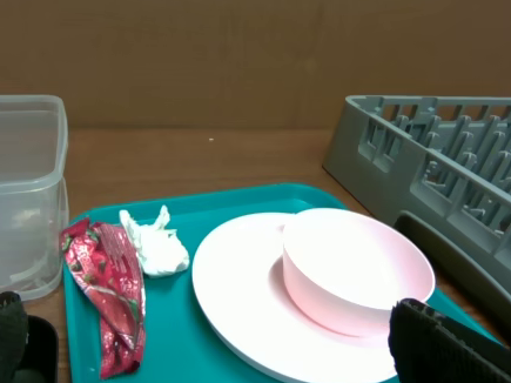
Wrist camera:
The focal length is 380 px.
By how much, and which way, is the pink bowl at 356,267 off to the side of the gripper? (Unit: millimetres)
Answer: right 138
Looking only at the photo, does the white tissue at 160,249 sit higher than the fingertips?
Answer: yes
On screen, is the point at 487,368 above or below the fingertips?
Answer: below
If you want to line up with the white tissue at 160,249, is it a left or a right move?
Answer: left
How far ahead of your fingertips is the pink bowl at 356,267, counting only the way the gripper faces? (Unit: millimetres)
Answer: 216
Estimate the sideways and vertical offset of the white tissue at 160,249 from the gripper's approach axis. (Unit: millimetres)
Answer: left 42 and down 124
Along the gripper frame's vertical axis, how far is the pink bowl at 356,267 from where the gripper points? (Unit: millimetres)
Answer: down 162
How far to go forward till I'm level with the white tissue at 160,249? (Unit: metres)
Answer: 0.193
